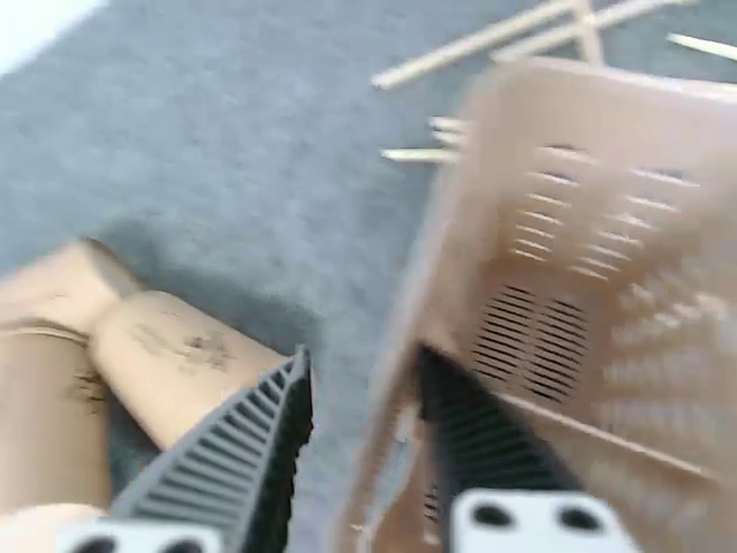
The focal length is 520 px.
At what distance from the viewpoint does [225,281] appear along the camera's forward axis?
11.93 inches

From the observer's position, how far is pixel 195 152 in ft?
1.053

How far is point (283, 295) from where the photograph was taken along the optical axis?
0.296m

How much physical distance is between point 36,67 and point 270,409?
364 mm

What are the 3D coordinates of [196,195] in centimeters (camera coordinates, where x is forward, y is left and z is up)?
(31.5, 10.3, 5.0)

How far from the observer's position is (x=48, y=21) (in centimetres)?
37.2

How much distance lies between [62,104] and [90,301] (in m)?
0.145

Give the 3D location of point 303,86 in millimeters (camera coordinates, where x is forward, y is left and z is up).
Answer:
(317, 38, 116)

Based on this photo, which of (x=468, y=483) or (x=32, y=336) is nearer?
(x=468, y=483)

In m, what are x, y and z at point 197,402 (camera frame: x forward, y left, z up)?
(0.272, 0.088, -0.065)

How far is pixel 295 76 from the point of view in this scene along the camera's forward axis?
1.046 ft

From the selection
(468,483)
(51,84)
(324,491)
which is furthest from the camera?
(51,84)

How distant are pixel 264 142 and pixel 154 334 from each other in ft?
0.421

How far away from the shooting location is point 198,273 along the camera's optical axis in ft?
1.006

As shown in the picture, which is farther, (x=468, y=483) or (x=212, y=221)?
(x=212, y=221)

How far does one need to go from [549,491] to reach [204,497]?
54 millimetres

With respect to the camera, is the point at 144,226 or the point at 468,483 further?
the point at 144,226

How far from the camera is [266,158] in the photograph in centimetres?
31.2

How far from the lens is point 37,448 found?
0.281m

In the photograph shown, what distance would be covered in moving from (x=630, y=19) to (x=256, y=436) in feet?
1.009

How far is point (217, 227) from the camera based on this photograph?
30.9cm

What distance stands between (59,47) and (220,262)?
0.197 metres

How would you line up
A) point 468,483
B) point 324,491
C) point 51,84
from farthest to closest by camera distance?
point 51,84 → point 324,491 → point 468,483
